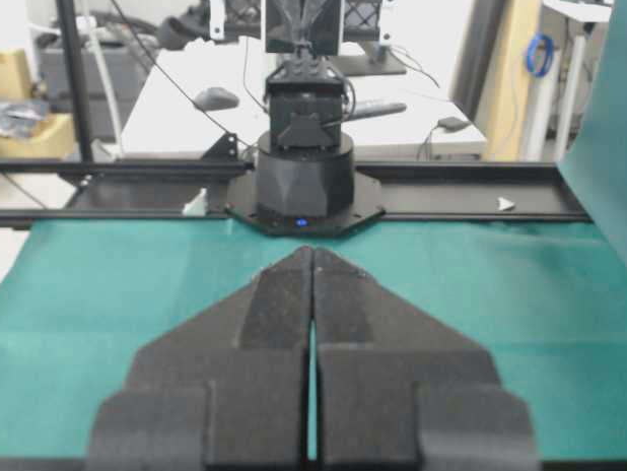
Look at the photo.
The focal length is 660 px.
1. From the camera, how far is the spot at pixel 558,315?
65.6cm
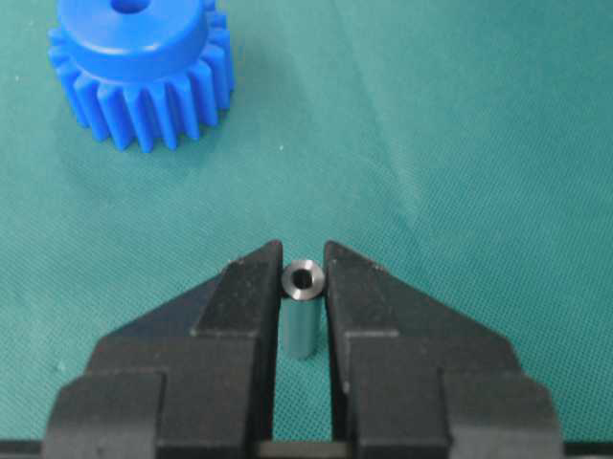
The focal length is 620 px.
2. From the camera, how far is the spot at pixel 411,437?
7.9cm
